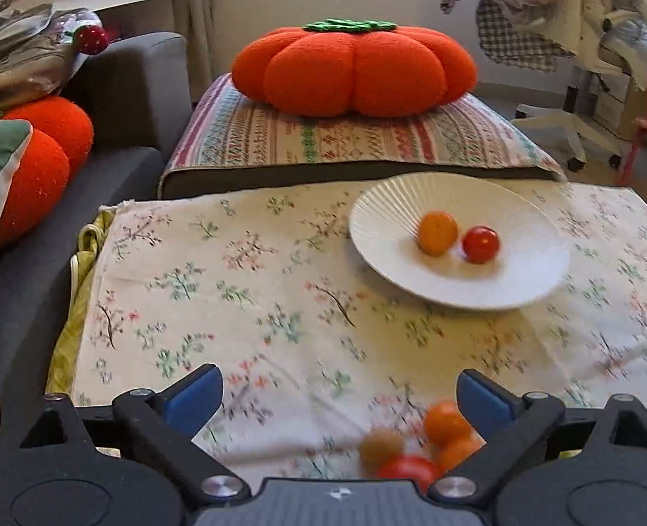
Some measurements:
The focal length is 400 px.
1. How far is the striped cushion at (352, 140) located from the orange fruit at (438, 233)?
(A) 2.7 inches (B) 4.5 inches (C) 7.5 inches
C
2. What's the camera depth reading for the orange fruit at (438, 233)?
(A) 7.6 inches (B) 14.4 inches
B
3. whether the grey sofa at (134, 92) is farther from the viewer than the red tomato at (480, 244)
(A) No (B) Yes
B
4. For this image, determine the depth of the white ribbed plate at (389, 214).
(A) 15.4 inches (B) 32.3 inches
A
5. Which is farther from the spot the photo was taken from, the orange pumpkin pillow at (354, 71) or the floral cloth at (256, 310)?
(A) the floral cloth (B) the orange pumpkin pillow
B
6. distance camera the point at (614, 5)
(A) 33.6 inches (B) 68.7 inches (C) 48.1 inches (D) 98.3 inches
A
